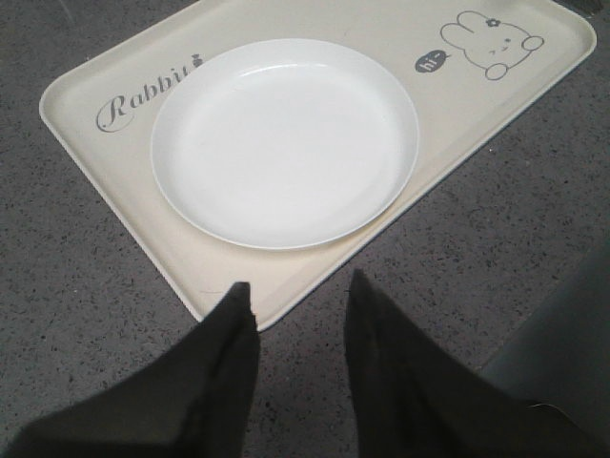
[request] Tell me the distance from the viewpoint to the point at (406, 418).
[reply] 0.078 m
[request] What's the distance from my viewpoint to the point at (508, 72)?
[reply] 0.367 m
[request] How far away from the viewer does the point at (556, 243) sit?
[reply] 0.293 m
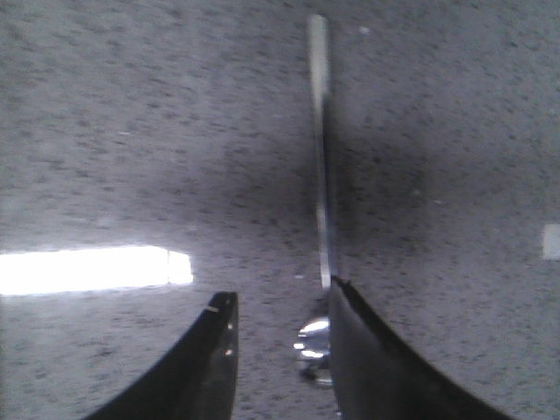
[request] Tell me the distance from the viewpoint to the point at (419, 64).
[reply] 0.224 m
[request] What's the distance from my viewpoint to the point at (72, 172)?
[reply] 0.208 m
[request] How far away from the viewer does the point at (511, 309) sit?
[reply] 0.245 m
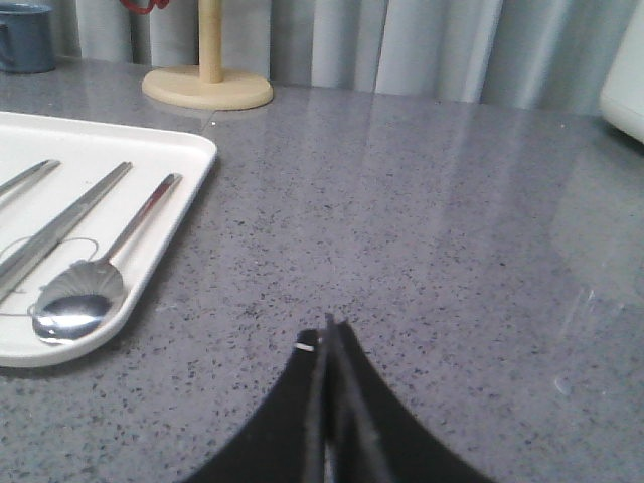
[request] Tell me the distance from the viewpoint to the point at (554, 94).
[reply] 0.689 m
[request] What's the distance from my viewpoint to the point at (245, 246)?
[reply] 0.307 m
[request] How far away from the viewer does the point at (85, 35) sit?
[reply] 0.656 m
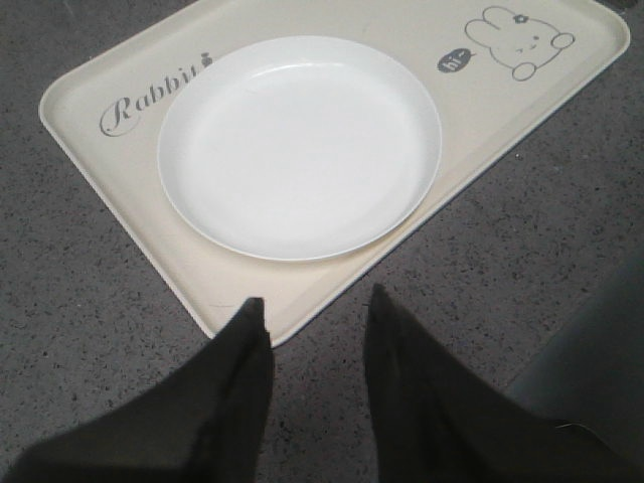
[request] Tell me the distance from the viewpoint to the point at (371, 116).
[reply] 0.349 m
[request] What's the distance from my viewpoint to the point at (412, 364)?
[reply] 0.088 m
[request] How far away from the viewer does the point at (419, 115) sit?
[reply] 0.334 m
